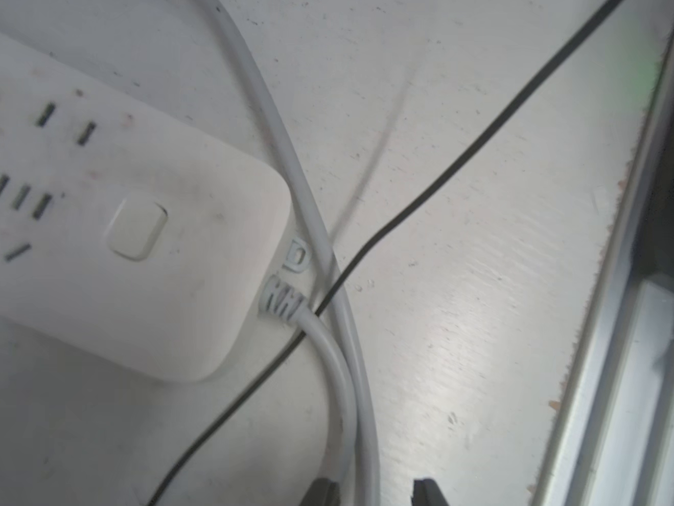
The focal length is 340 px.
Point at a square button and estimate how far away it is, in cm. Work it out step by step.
Pixel: (137, 229)
Edges: (121, 256), (150, 199)
Span in pixels = √((150 − 121)² + (256 − 199)²) = 64 px
Actual span ≈ 1.9 cm
Distance from the camera = focal length × actual span ÷ span in pixels = 340 × 1.9 ÷ 64 = 10.1 cm
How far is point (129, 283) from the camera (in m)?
0.103
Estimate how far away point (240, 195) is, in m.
0.112
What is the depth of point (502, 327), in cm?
14.8
